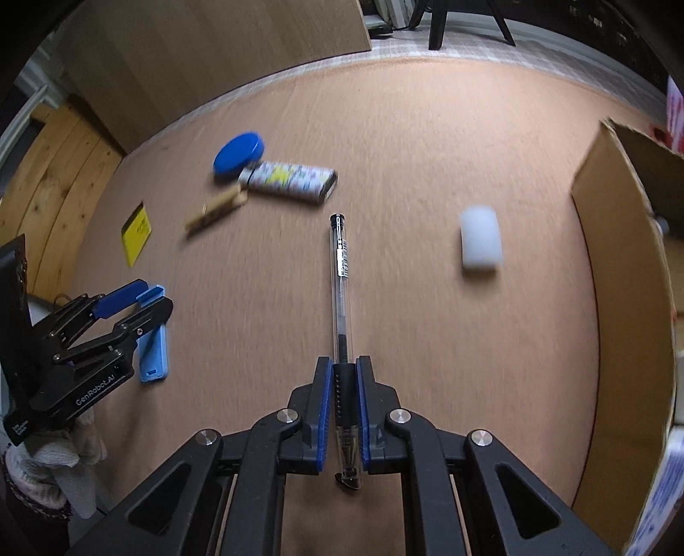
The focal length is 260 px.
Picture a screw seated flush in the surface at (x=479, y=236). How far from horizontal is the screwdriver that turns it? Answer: 79°
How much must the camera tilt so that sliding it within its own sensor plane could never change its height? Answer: 26°
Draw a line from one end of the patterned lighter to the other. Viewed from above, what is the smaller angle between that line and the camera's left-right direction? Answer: 26°
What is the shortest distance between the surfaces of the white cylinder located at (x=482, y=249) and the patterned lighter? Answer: 3.2in
